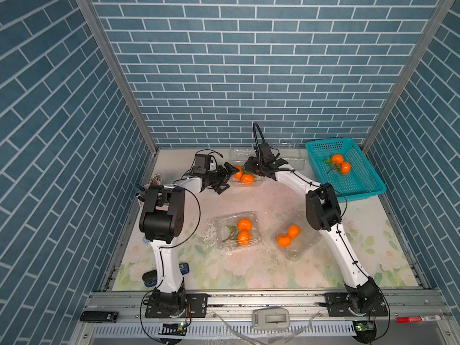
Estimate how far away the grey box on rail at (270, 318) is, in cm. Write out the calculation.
True span ≈ 11.7 cm
Opposite edges: (252, 318), (289, 318)
Span in the image = 289 - 252 = 37 px
Focal length ≈ 220 px
Depth = focal length * true span / span in the image = 220 * 11.7 / 37 = 69.6 cm
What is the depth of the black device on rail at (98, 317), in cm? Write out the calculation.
True span ≈ 11.2 cm
Opposite edges: (79, 317), (116, 317)
Span in the image = 116 - 79 = 37 px
Depth = focal length * true span / span in the image = 220 * 11.2 / 37 = 66.6 cm
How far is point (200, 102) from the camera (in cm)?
104.3
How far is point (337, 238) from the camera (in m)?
0.672
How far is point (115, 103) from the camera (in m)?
0.937
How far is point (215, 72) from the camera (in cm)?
93.1
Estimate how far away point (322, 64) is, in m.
0.908
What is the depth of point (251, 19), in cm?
78.5
